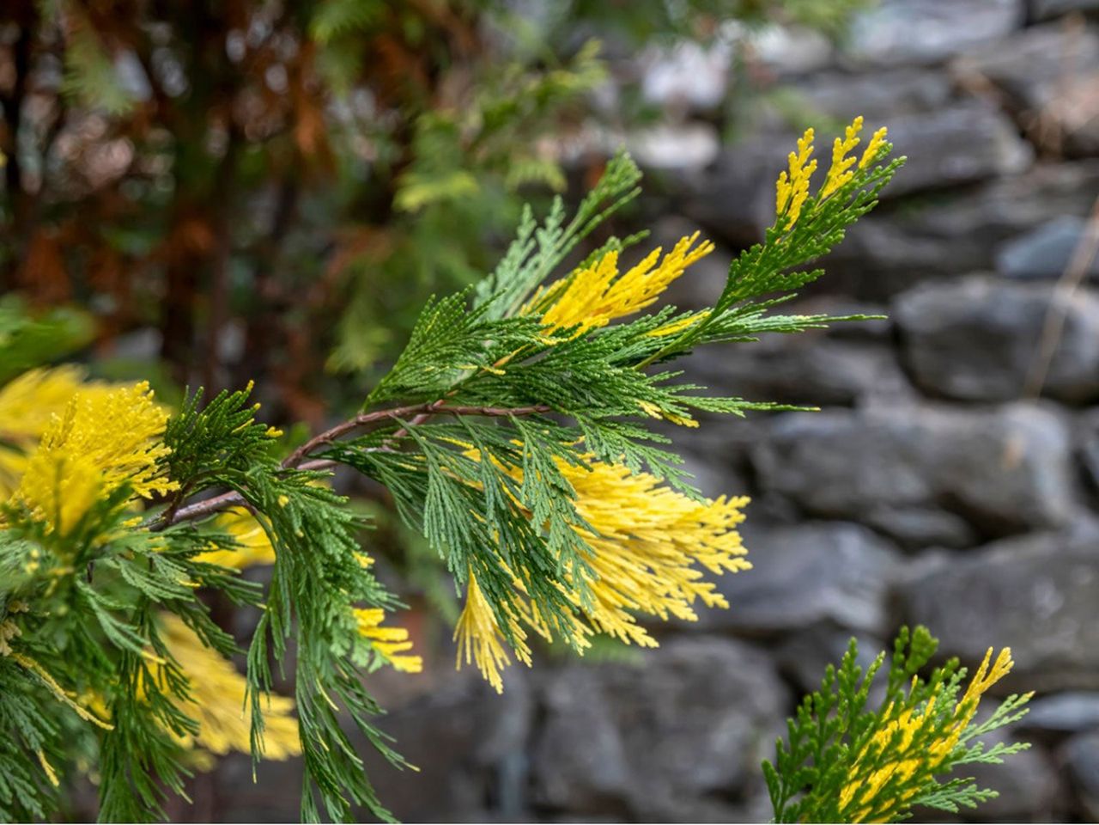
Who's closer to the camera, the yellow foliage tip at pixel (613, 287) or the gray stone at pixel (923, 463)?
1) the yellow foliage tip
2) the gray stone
1

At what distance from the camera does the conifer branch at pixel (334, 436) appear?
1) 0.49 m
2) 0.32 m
1

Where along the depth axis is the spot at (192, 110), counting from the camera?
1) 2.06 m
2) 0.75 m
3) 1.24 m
3

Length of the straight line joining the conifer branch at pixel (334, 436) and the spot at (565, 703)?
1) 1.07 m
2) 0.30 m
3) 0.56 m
1

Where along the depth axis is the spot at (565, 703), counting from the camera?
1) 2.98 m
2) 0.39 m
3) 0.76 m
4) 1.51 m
4

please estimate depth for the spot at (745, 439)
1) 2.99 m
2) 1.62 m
2

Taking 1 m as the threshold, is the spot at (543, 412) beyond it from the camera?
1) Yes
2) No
2

